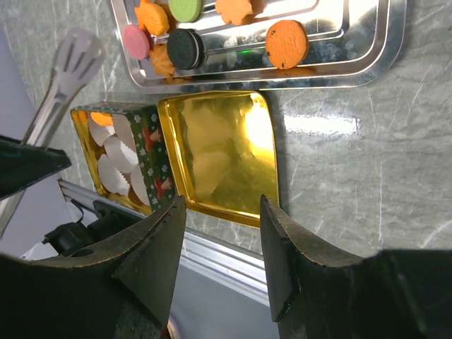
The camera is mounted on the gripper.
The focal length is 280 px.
Prompt: For the orange cookie at x=286, y=40 to end up at the black cookie at x=186, y=49, does it shift right or left?
Response: Left.

Prompt: With respect to the silver tray at x=355, y=35, is the black cookie at x=186, y=49 on the right or the left as seen in the photo?
Response: Left.

Prompt: With the gripper fingers opening to 2 cm, is the orange cookie at x=286, y=40 narrow enough to fit between them? Answer yes or no.
Response: No.

